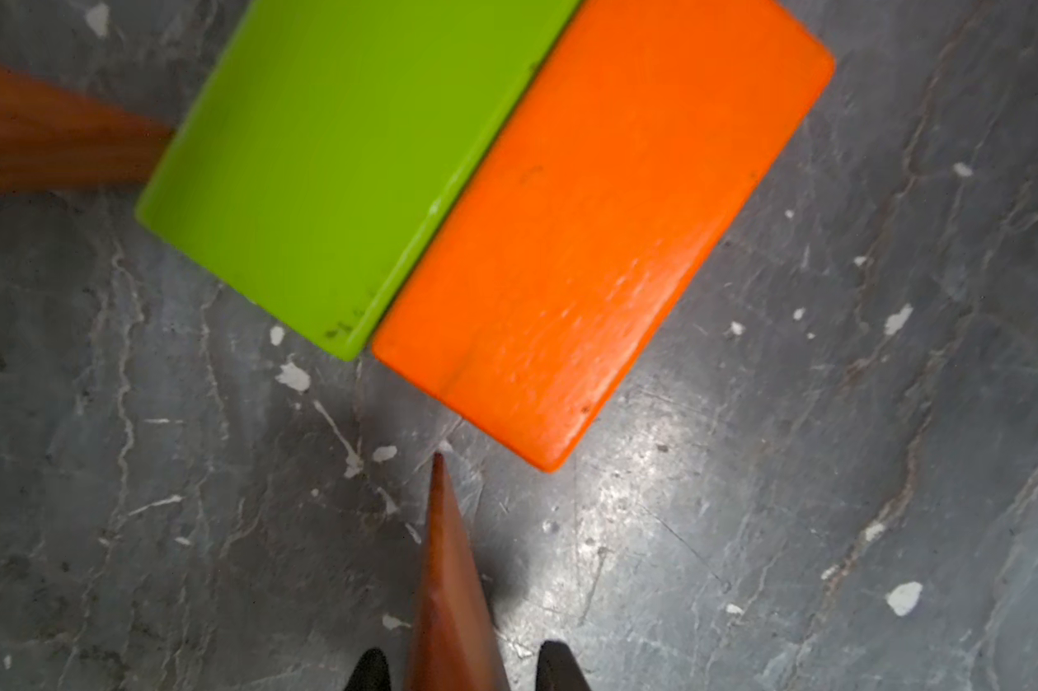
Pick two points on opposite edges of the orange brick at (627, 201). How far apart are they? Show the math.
Physical size ≈ 2.9 cm
Endpoints: (509, 121), (708, 256)
Apparent size = √((708 − 509)² + (256 − 121)²) = 240 px
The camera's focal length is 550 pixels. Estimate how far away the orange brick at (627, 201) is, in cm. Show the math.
Distance from the camera = focal length × physical size / apparent size = 550 × 2.9 / 240 = 6.6 cm
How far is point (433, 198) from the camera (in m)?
0.064
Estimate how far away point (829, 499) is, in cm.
10.9
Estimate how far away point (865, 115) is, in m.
0.095
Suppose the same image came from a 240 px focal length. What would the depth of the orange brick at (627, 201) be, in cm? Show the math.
Distance from the camera = focal length × physical size / apparent size = 240 × 2.9 / 240 = 2.9 cm
